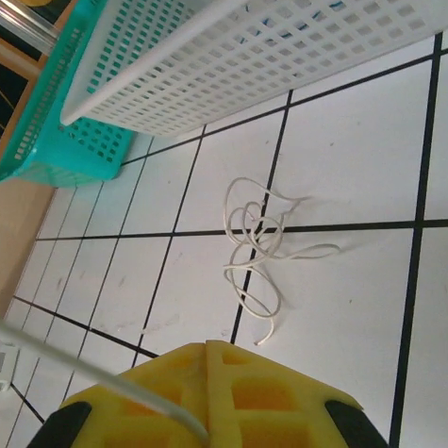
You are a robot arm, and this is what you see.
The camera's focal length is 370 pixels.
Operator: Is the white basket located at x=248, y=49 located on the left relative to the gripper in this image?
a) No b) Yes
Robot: a
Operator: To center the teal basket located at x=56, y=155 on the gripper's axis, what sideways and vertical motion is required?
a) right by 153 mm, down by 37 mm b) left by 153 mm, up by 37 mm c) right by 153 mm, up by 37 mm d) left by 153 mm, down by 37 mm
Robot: d
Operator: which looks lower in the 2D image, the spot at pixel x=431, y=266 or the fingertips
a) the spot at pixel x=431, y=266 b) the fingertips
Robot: b
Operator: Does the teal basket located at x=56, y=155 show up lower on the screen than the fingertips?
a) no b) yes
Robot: a
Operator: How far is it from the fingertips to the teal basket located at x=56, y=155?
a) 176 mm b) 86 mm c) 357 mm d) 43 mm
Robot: c
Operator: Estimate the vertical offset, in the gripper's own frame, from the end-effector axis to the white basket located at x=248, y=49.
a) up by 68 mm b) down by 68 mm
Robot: a
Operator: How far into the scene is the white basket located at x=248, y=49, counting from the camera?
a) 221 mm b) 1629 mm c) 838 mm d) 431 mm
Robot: a
